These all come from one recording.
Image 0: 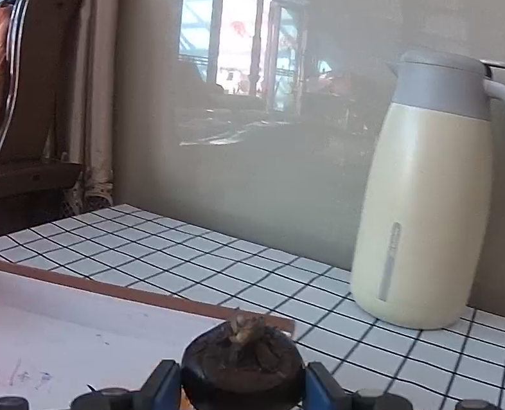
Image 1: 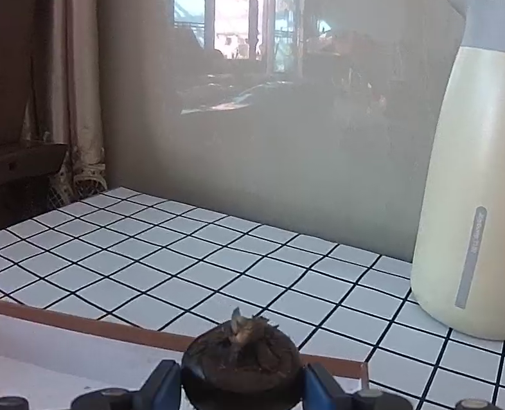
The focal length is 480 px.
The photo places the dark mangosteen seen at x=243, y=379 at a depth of 12.9 cm.
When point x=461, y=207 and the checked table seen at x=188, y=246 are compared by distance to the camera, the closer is point x=461, y=207.
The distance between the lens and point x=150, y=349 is 26.5 cm.
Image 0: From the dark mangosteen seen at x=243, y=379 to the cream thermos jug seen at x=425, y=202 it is 35.8 cm.
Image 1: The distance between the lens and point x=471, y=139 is 32.8 cm.
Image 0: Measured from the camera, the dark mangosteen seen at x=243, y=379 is 13.0 cm away.
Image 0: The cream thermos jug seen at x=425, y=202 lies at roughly 44.1 cm from the camera.
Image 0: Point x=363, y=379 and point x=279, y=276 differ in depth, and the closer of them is point x=363, y=379.
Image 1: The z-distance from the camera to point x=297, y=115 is 55.7 cm.
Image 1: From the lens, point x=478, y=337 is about 34.7 cm away.
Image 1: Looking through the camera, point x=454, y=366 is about 31.4 cm away.
